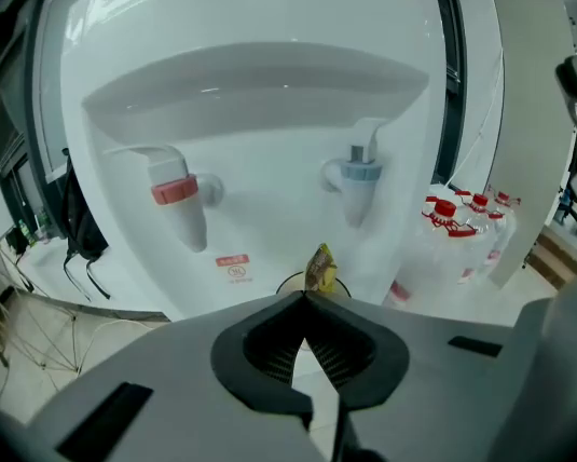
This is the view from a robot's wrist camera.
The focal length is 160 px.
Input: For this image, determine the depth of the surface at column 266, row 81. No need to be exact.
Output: Estimated at 3 inches.
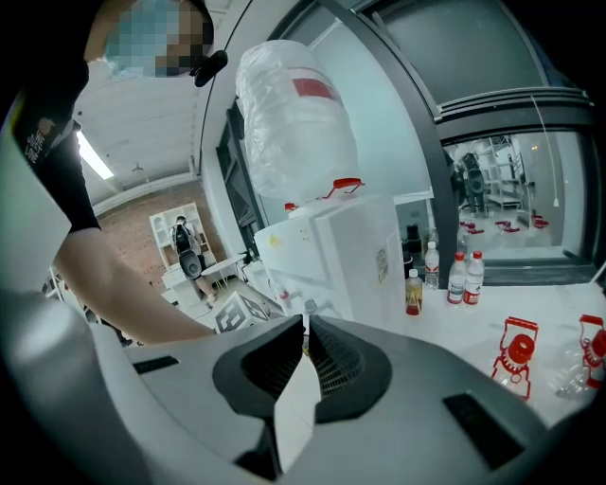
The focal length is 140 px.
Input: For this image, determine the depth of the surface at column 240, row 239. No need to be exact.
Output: Estimated at 102 inches.
